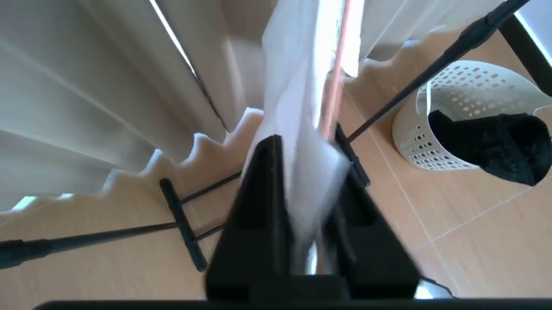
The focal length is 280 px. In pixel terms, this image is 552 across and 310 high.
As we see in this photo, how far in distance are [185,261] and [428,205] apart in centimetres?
102.8

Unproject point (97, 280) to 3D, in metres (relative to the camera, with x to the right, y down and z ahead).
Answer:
(-0.697, 0.497, 1.097)

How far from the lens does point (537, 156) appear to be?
854 millimetres

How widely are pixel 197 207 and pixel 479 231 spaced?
117.4 cm

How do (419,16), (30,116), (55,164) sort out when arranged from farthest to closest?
1. (419,16)
2. (55,164)
3. (30,116)

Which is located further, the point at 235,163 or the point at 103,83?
the point at 235,163

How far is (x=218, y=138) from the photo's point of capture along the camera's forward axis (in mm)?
1150

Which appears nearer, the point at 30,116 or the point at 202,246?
the point at 30,116

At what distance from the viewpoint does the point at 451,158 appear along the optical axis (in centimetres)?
91.5

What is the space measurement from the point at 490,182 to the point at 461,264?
0.381 metres

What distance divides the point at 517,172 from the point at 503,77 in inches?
14.30

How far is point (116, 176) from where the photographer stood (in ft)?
3.909

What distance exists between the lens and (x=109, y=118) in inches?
28.80

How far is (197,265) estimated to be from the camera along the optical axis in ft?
3.593

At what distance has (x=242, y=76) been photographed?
92.2 cm

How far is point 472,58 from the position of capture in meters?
1.297

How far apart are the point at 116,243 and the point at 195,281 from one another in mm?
359

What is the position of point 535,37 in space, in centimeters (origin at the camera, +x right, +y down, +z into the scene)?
(113.6, -50.9, 122.0)

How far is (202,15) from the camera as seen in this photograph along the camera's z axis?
1.828 ft

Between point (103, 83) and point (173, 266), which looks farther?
point (173, 266)

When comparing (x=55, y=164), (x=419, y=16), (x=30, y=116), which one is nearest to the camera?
(x=30, y=116)

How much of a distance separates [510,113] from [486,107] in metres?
0.091

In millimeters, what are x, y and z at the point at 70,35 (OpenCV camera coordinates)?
(-327, -191, 448)
